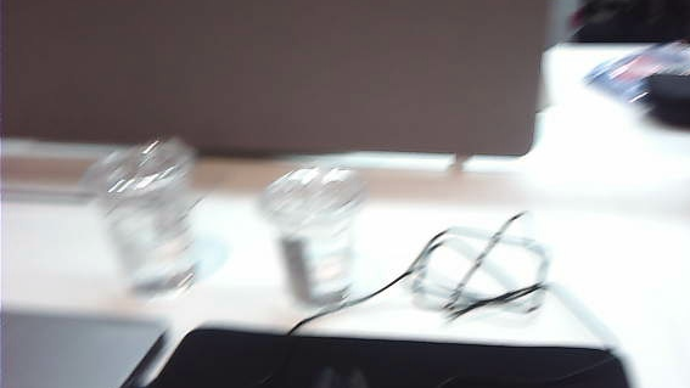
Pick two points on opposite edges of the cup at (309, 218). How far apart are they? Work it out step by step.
True span ≈ 11.7 cm
Edges: (296, 296), (318, 168)
Span in the image = sqrt((318 - 296)^2 + (296 - 168)^2) = 130 px
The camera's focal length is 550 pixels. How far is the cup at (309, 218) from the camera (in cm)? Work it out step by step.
Distance from the camera = focal length * true span / span in the image = 550 * 11.7 / 130 = 49.5 cm
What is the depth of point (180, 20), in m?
0.72
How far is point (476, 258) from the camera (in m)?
0.57
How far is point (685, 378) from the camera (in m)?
0.42
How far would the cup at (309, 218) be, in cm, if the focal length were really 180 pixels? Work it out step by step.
Distance from the camera = focal length * true span / span in the image = 180 * 11.7 / 130 = 16.2 cm
